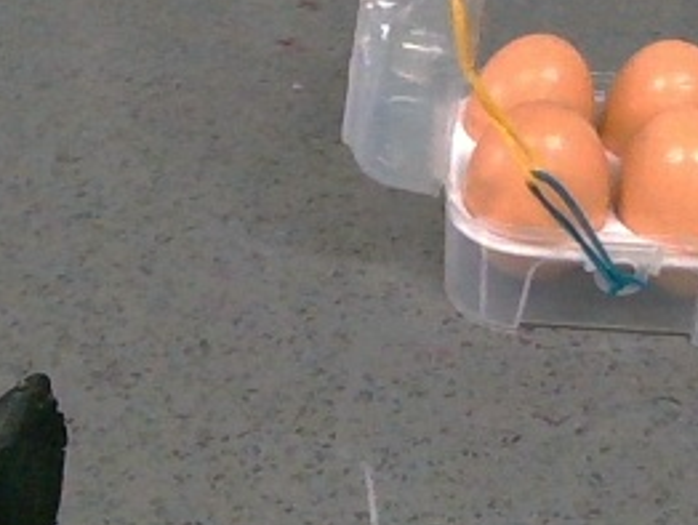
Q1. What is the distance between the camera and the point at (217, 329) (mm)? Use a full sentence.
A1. Measured from the camera, the point at (217, 329) is 316 mm away.

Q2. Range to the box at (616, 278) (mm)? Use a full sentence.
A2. The camera's distance to the box at (616, 278) comes out to 297 mm.

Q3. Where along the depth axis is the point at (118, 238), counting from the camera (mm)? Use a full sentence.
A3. Looking through the camera, the point at (118, 238) is about 351 mm away.

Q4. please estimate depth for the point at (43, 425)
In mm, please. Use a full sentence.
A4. The estimated depth of the point at (43, 425) from the camera is 98 mm.

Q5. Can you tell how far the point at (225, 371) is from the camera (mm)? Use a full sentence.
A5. The range from the camera to the point at (225, 371) is 302 mm.

